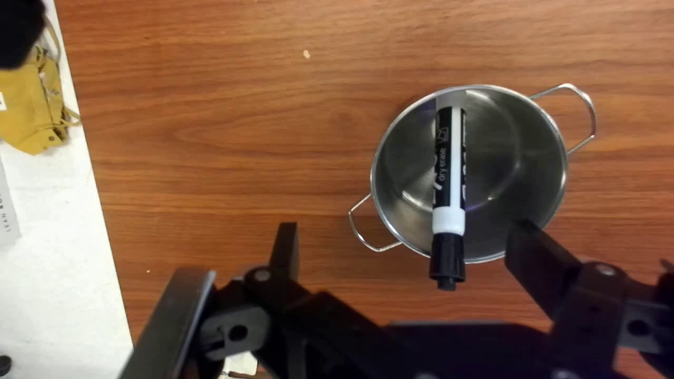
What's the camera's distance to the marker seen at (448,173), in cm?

22

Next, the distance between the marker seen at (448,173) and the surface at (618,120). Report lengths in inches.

5

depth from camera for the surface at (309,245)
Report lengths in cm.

31

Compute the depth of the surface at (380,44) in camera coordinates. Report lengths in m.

0.26

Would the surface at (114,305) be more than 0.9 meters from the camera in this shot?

yes

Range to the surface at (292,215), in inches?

12

